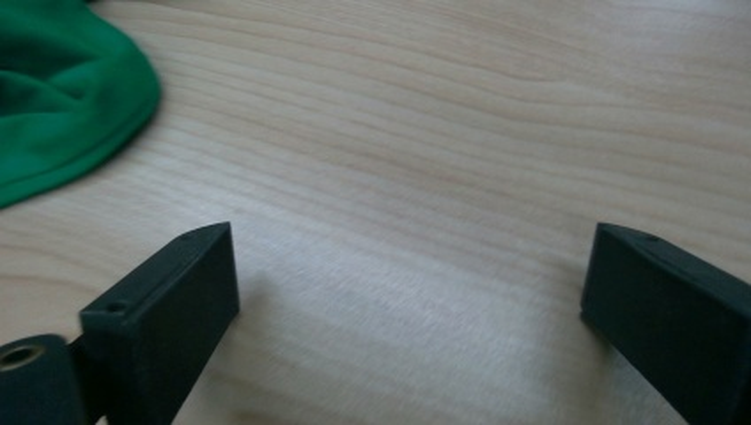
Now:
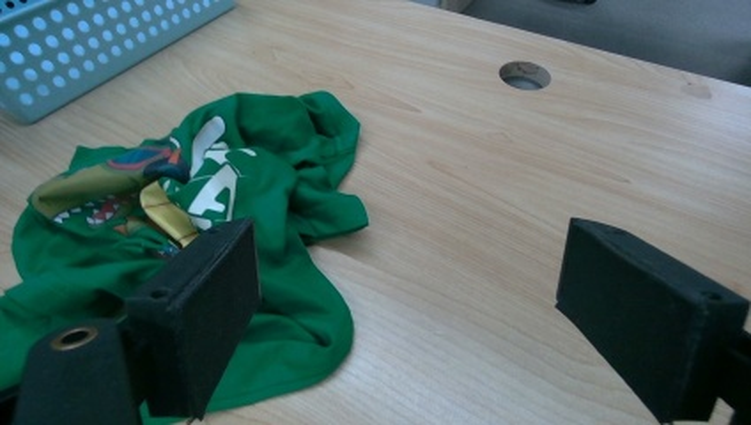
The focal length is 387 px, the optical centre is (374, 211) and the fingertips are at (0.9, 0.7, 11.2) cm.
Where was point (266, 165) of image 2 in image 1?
out of view
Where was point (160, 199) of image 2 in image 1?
out of view
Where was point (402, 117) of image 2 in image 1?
out of view
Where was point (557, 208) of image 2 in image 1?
out of view
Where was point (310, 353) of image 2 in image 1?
[69, 120]
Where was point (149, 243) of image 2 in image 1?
out of view
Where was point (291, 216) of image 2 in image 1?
out of view
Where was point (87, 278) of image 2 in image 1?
out of view
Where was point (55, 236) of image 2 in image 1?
out of view
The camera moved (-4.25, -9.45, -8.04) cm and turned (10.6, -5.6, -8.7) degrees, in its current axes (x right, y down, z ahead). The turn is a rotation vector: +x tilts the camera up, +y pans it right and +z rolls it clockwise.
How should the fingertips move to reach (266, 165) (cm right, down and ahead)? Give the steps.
Match in image 1: out of view, so can't triangulate
Depth ≈ 23.9 cm
Right of the camera = (x - centre x) · depth / focal length = (266 - 374) · 23.9 / 387 = -6.7 cm
Down from the camera = (y - centre y) · depth / focal length = (165 - 211) · 23.9 / 387 = -2.8 cm
From the fingertips = (right, down, depth) - fingertips = (-6.7, -2.8, 23.9) - (0.9, 0.7, 11.2) = (-7.6, -3.5, 12.7) cm
Between the fingers? no
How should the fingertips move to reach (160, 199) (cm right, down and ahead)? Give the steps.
Match in image 1: out of view, so can't triangulate
Depth ≈ 24.1 cm
Right of the camera ≈ -13.5 cm
Down from the camera ≈ -0.8 cm
From the fingertips = (right, down, depth) - fingertips = (-13.5, -0.8, 24.1) - (0.9, 0.7, 11.2) = (-14.4, -1.5, 12.9) cm
Between the fingers? no
